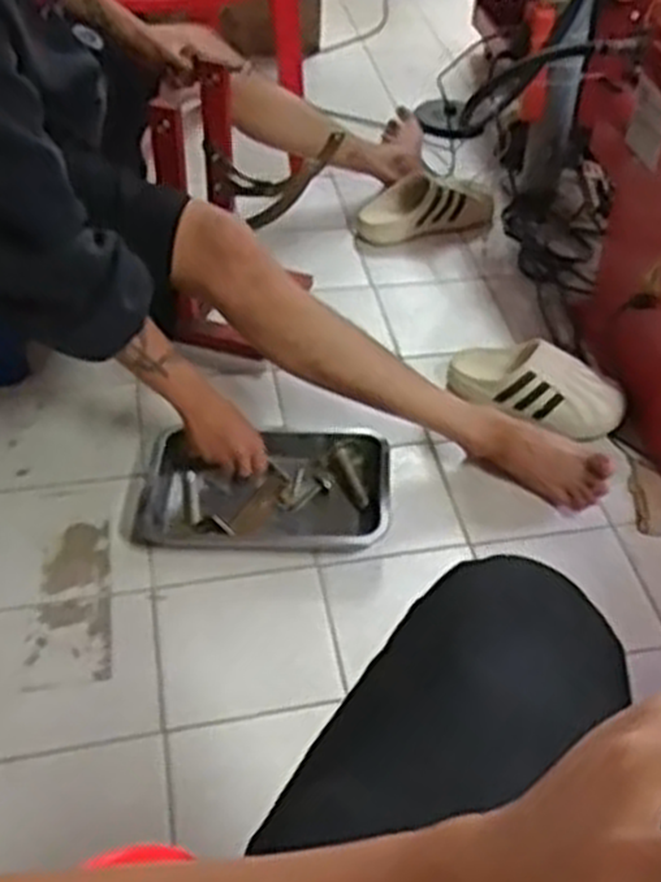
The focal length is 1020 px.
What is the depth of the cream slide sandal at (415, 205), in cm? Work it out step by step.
Endpoints: (354, 221), (492, 195)
Physical size ~ 24.9 cm
Size in the image = sqrt((492 - 354)**2 + (221 - 195)**2) = 140 px
Depth = focal length * physical size / size in the image = 1020 * 24.9 / 140 = 181.4 cm
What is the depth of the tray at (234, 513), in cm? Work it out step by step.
Endpoints: (139, 491), (390, 493)
Physical size ~ 32.7 cm
Size in the image = sqrt((390 - 139)**2 + (493 - 491)**2) = 251 px
Depth = focal length * physical size / size in the image = 1020 * 32.7 / 251 = 132.9 cm
